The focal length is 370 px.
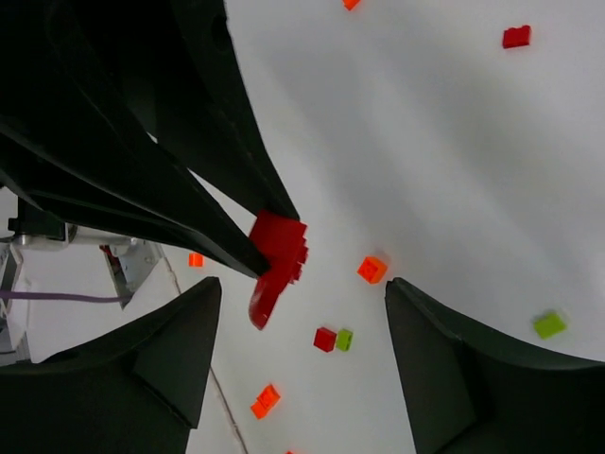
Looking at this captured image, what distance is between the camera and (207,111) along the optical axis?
0.343ft

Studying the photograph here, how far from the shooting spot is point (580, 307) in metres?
0.22

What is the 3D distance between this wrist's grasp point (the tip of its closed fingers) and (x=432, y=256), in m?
0.16

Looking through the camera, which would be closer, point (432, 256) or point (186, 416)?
point (186, 416)

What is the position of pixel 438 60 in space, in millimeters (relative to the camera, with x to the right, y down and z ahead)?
(98, -130, 281)

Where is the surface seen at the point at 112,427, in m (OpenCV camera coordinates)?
(-0.035, 0.035, 0.066)

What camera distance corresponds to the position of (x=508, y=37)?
0.817ft

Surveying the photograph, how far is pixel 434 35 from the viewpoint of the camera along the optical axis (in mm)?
284

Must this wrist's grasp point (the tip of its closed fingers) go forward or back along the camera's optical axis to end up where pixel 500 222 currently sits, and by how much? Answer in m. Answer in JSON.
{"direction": "forward", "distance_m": 0.101}

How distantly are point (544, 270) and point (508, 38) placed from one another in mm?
157

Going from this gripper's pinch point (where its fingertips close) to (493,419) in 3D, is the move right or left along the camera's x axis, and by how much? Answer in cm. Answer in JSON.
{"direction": "right", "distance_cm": 3.5}

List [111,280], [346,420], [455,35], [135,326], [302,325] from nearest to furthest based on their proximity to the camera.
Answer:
1. [135,326]
2. [455,35]
3. [346,420]
4. [302,325]
5. [111,280]

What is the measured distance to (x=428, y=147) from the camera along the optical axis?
0.28 m

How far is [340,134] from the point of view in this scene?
33.2 centimetres

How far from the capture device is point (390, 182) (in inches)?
11.84

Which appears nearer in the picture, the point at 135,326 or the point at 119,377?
the point at 119,377

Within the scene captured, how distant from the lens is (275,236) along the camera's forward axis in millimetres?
139

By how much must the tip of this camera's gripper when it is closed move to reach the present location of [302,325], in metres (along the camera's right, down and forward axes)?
(-0.003, 0.067, 0.199)

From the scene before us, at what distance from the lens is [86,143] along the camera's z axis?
2.89 inches

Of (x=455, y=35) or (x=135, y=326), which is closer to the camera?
(x=135, y=326)

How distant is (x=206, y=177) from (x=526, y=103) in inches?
8.59

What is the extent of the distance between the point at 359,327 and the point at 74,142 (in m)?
0.28

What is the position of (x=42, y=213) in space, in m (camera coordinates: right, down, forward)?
(-0.303, -0.021, 0.417)

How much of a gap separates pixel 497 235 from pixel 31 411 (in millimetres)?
261

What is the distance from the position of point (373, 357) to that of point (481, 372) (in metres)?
0.25

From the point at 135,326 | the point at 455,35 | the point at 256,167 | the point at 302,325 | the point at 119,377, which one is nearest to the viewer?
the point at 119,377

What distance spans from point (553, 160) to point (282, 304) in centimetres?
25.2
